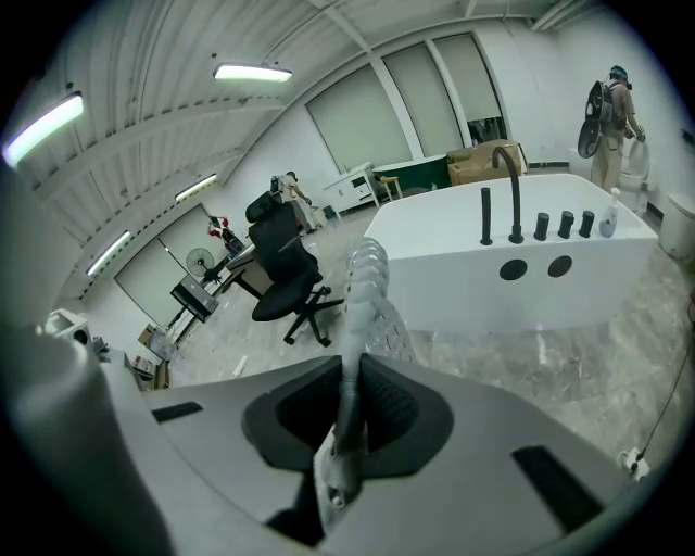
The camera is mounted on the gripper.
distance from camera to the spot at pixel column 414, row 149? I need it in cm. Answer in JSON. Answer: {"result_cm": 237}
Depth to the spot at pixel column 490, row 264, please. I need it in cm. Answer in JSON. Answer: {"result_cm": 48}
From the camera, how far is the spot at pixel column 248, row 197? I need it in cm. Answer in JSON. Answer: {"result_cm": 432}
